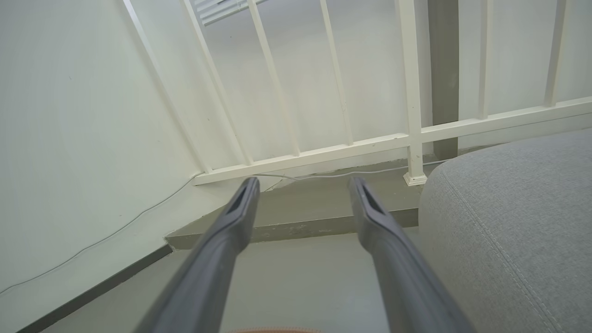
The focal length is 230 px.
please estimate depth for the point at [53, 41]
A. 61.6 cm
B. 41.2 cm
A.
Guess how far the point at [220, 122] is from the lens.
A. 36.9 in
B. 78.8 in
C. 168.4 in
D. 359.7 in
A.
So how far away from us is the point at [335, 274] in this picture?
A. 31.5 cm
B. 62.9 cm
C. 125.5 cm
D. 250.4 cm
B.
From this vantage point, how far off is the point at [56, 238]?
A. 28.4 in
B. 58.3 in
A.
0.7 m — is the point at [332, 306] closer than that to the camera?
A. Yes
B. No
A.
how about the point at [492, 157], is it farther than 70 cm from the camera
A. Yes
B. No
B.
